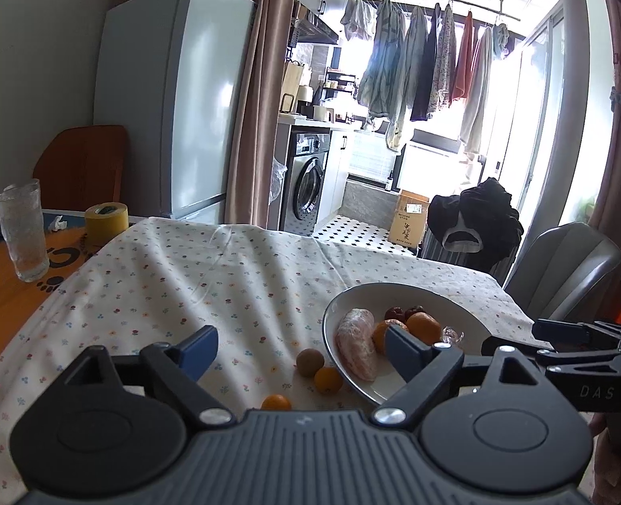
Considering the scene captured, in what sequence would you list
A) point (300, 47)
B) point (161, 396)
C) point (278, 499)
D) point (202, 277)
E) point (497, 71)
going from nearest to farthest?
point (278, 499) → point (161, 396) → point (202, 277) → point (497, 71) → point (300, 47)

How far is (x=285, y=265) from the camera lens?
0.424 meters

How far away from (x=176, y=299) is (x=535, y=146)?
1.713 m

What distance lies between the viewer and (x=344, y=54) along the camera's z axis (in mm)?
2451

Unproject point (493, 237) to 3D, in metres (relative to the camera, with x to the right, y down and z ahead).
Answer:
(0.760, -0.067, 1.067)

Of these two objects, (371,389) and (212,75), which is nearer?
(371,389)

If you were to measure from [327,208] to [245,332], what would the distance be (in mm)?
2291

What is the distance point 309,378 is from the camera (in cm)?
25.7

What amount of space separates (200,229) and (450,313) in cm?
41.9

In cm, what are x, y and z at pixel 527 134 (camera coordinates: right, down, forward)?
(126.5, -69.1, 128.6)

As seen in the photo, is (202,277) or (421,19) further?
(421,19)

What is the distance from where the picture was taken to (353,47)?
2.347 m

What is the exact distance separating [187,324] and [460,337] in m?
0.307

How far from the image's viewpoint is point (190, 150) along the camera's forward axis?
92.9cm

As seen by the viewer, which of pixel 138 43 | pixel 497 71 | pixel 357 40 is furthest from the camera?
pixel 357 40

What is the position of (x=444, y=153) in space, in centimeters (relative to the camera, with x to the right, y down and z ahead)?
(120.4, -88.7, 238.0)

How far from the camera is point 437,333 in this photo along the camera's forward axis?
0.294 meters

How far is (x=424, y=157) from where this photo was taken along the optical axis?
2533 mm

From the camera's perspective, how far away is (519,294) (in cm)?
96.0

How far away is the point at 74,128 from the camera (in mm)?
817

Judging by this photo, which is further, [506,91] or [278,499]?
[506,91]

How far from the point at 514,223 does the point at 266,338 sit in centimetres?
118.6

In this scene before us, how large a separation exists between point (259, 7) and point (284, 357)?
1.276 meters
